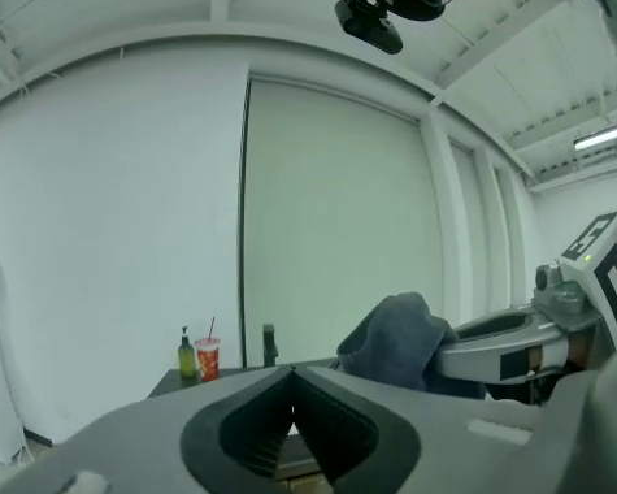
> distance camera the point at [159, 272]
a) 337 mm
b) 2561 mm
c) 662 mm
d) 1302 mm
c) 662 mm
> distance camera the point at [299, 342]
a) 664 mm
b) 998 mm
b) 998 mm
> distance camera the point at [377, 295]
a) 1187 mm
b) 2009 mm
a) 1187 mm
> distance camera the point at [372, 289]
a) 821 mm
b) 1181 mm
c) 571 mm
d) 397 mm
b) 1181 mm
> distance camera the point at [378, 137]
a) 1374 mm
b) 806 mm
a) 1374 mm
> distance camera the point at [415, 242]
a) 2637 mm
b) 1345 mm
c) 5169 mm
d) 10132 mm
b) 1345 mm
